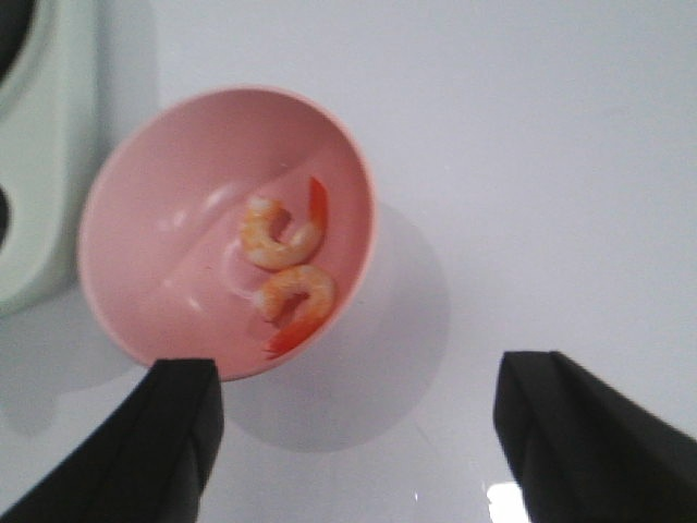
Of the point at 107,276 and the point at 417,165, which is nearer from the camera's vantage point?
the point at 107,276

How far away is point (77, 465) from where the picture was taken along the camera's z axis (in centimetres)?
7.5

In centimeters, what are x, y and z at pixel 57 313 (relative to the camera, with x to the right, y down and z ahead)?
(-16.0, 3.6, 30.1)

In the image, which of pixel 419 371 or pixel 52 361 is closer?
pixel 419 371

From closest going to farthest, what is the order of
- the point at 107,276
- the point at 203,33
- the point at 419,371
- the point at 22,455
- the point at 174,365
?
the point at 174,365
the point at 107,276
the point at 419,371
the point at 22,455
the point at 203,33

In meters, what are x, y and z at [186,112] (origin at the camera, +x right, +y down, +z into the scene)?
(-0.074, -0.063, 0.250)

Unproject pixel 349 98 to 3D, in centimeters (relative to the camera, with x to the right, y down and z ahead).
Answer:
(0.2, -8.4, 30.0)

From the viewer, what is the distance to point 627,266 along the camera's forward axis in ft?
0.85

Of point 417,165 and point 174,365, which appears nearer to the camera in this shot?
point 174,365

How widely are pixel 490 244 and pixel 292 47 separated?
0.16 metres

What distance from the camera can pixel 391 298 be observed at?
272mm

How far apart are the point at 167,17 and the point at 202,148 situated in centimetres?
11.9

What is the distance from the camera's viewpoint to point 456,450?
0.828ft

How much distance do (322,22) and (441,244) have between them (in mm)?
149

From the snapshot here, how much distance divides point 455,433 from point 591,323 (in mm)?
82

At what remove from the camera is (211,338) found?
26.4cm

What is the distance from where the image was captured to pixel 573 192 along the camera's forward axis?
271 mm

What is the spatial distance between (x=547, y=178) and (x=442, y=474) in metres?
0.15

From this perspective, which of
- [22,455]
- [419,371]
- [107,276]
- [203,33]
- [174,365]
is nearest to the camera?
[174,365]

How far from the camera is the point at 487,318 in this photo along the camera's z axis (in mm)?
263

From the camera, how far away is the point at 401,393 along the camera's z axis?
0.859 ft

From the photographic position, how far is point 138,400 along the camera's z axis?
89mm

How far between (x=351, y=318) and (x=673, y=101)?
0.645 ft
